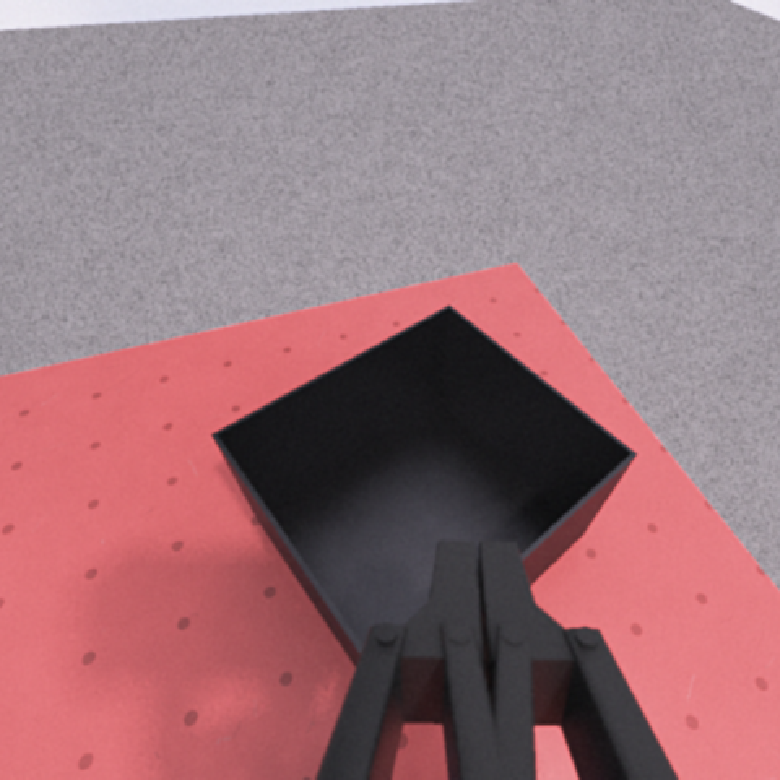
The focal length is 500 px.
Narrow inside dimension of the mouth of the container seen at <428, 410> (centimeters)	11.5
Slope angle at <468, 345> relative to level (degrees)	90
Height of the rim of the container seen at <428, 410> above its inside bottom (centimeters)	8.2
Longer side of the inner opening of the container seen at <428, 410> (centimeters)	12.8
